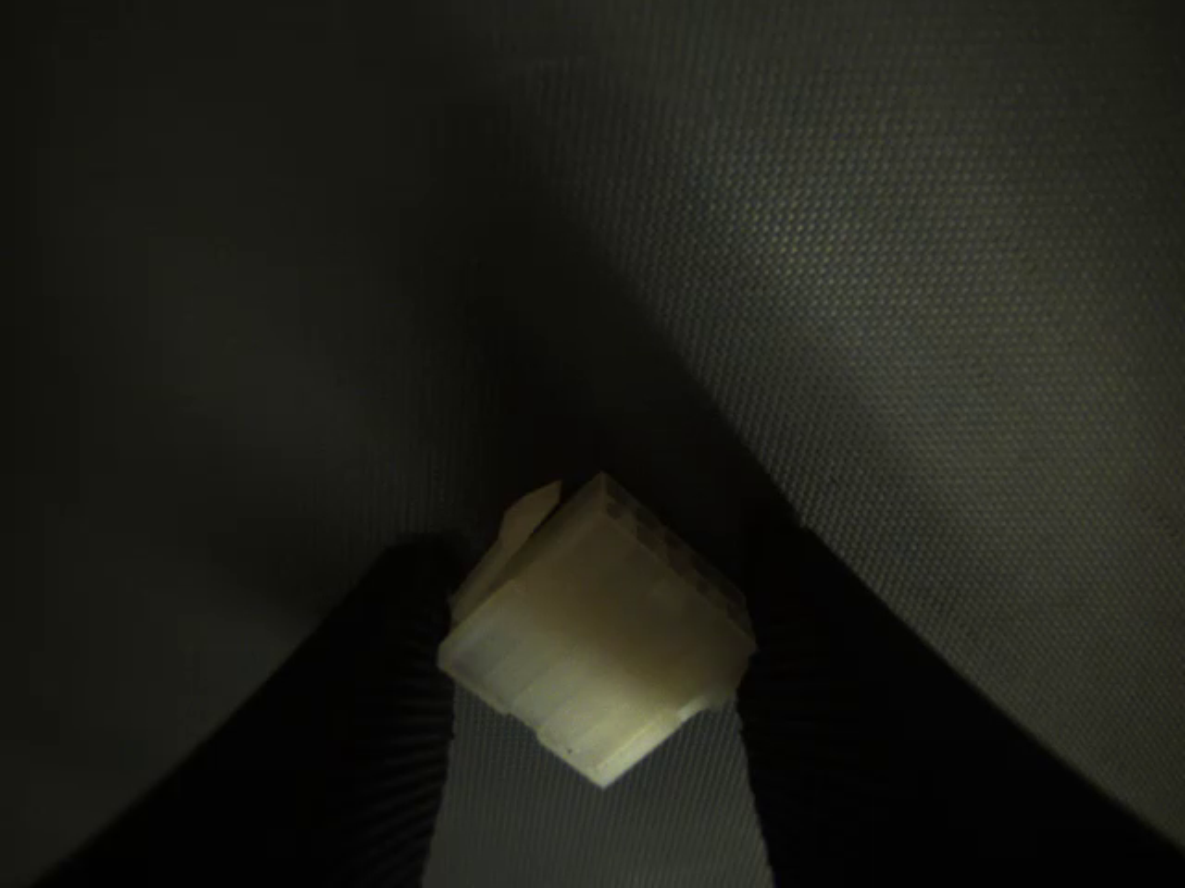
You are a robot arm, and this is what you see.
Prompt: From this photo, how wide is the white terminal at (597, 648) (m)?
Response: Probably around 0.028m.

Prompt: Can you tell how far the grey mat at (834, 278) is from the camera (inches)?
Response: I'd say 4.6in.

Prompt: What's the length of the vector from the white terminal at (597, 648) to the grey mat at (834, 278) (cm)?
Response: ~4.6cm

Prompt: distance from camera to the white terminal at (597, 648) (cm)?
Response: Somewhere near 11.7cm.

